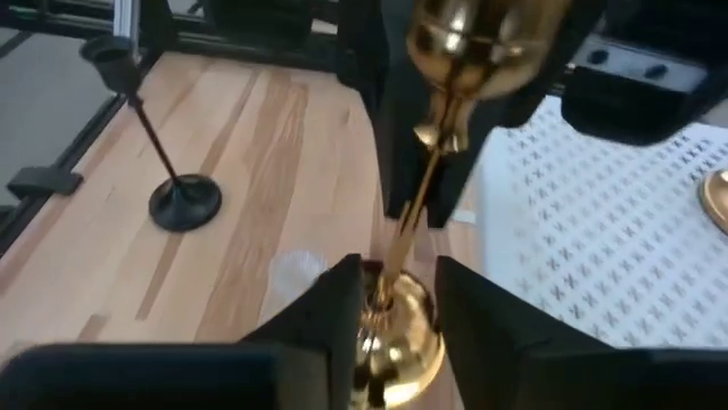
(1) Is the surface at (577, 270) nearer to the camera than the surface at (607, 59), or the other way round? Use a full sentence.
Solution: Checking the surface at (607, 59) against the surface at (577, 270), the one with less depth is the surface at (607, 59).
(2) Check whether the surface at (656, 67) lies at a greater depth than the surface at (140, 273).
Solution: no
(3) Where along the depth axis is the surface at (149, 111), counting from the camera? Use a full sentence.
Solution: The depth of the surface at (149, 111) is 450 mm.
(4) Please compare the surface at (98, 281) and the surface at (504, 341) and say which is nearer to the camera. Use a full sentence.
Solution: Of the surface at (504, 341) and the surface at (98, 281), the one nearer the lens is the surface at (504, 341).
(5) Based on this photo, what's the distance between the surface at (607, 59) and the surface at (577, 270)? Use a full sentence.
Solution: The estimated distance from the surface at (577, 270) to the surface at (607, 59) is 110 mm.
(6) How much distance lies between the surface at (140, 273) and the surface at (98, 281), point to point? Use a full sentence.
Solution: Taking depth into account, the surface at (140, 273) and the surface at (98, 281) are 33 mm apart.
(7) Taking depth into account, what's the distance between the surface at (149, 111) and the surface at (656, 67)? Use a full sentence.
Solution: The Euclidean distance from the surface at (149, 111) to the surface at (656, 67) measures 496 mm.
